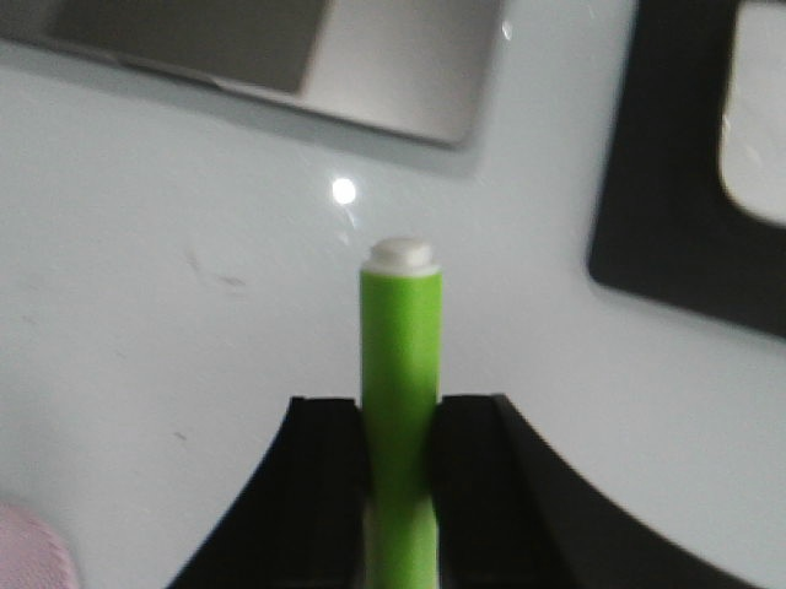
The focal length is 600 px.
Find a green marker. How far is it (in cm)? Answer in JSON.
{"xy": [399, 279], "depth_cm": 9.7}
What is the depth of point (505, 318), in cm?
26.6
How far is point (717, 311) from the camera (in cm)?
26.2
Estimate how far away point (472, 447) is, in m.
0.098
